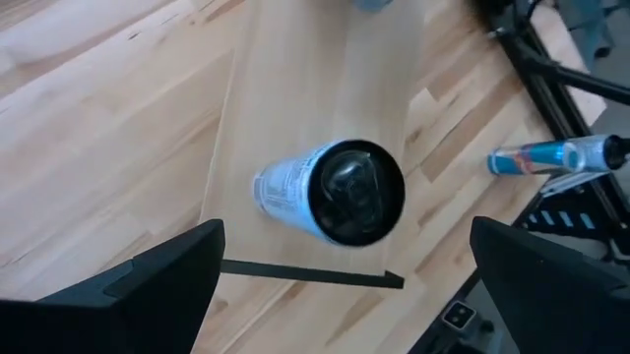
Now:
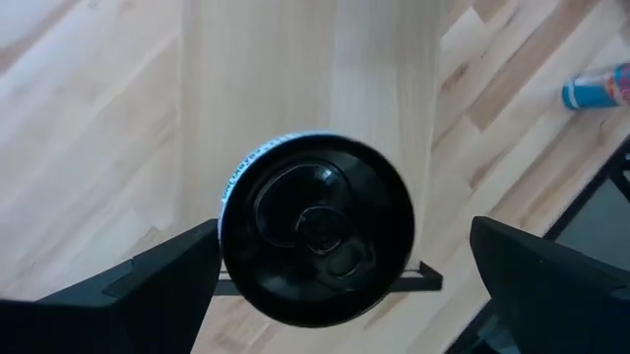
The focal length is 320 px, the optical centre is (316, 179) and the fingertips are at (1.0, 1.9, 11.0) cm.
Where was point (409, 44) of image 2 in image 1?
[389, 106]
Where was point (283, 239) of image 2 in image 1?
[336, 197]
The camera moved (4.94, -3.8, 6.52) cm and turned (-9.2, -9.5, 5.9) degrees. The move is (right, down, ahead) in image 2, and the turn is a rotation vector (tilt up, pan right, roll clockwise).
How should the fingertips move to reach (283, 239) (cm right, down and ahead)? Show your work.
Match in image 1: (336, 197)
Lens distortion: small
Corrected for the turn = (336, 197) rotated by (9.2, 9.5, -5.9) degrees = (390, 140)
Shift in x = 390 - 283 = 107 px
Pixels from centre = 390 - 316 = 74 px
Depth = (focal length * move right - pixels from centre * move ahead) / shift = (320 * 4.94 - 74 * 6.52) / 107 = (1580.8 - 482.48) / 107 = 1098.32 / 107 = 10.3 cm
Right of the camera = (x - centre x) * depth / focal length = (283 - 316) * 10.3 / 320 = -1.1 cm
Down from the camera = (y - centre y) * depth / focal length = (239 - 179) * 10.3 / 320 = 1.9 cm
From the fingertips = (right, down, depth) - fingertips = (-1.1, 1.9, 10.3) - (1.0, 1.9, 11.0) = (-2.1, 0.0, -0.7) cm
Between the fingers? maybe
